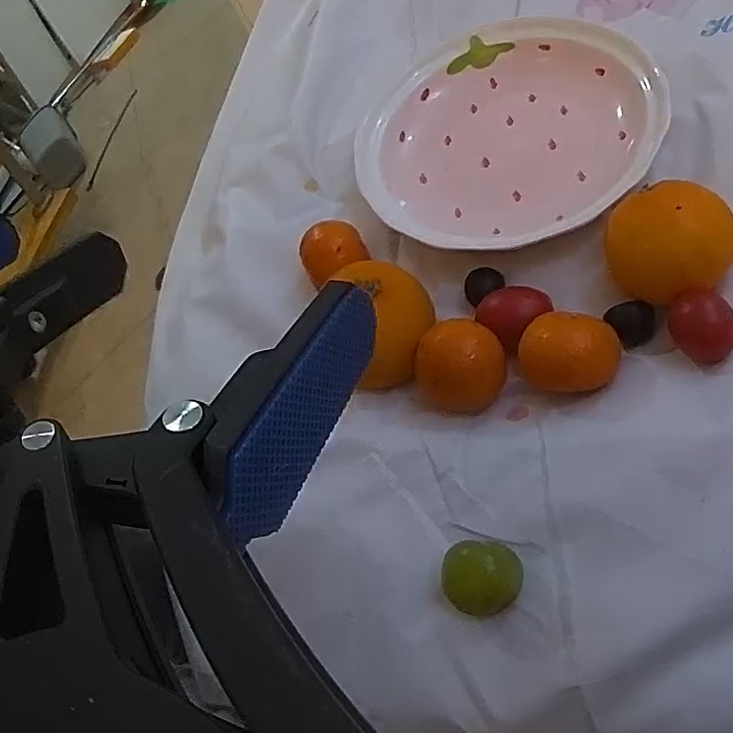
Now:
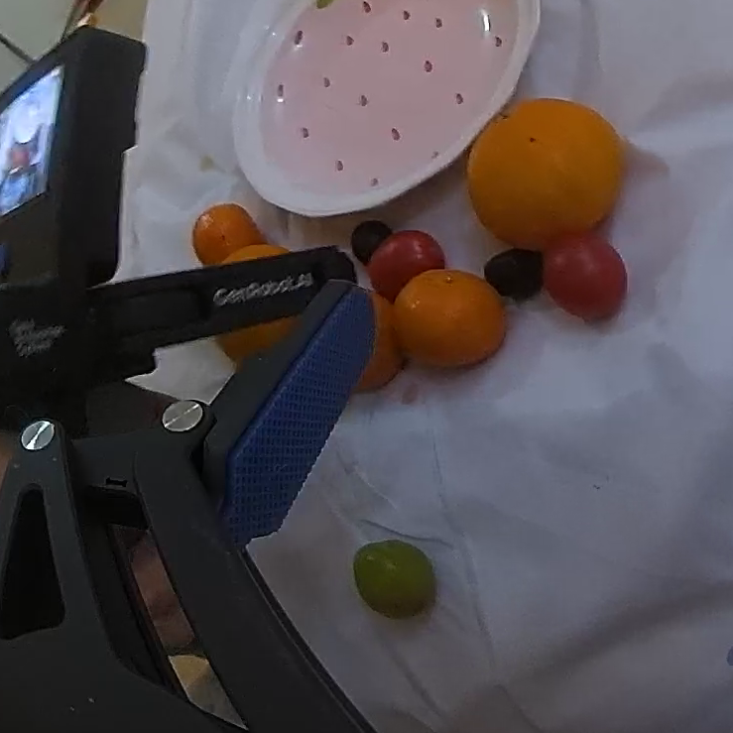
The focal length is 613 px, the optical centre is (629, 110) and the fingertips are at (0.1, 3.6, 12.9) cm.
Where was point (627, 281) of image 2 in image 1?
out of view
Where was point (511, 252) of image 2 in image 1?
[632, 302]
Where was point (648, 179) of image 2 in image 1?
out of view
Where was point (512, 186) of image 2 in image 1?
[649, 244]
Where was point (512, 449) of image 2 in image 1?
[625, 465]
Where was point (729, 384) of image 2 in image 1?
out of view
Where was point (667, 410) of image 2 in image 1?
out of view
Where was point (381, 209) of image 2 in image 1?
[506, 254]
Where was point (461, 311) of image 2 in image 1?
[589, 343]
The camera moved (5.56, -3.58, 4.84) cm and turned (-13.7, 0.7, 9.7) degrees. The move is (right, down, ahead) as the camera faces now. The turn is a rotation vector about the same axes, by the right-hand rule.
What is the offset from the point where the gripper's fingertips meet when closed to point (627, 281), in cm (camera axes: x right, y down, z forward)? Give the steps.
Same point in image 1: out of view, so can't triangulate
Estimated depth ≈ 22.4 cm
Right of the camera ≈ -0.1 cm
Down from the camera ≈ 6.4 cm
Offset = (right, down, depth) - fingertips = (-0.1, 6.4, 22.4) - (0.1, 3.6, 12.9) = (-0.2, 2.8, 9.5) cm
Would closing now pinch that exact spot? no
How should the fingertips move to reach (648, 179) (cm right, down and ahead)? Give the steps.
Same point in image 1: out of view, so can't triangulate
Estimated depth ≈ 24.9 cm
Right of the camera = (x - centre x) × depth / focal length = (648 - 629) × 24.9 / 613 = 0.8 cm
Down from the camera = (y - centre y) × depth / focal length = (179 - 110) × 24.9 / 613 = 2.8 cm
Offset = (right, down, depth) - fingertips = (0.8, 2.8, 24.9) - (0.1, 3.6, 12.9) = (0.7, -0.8, 12.0) cm
Would closing now pinch that exact spot? no
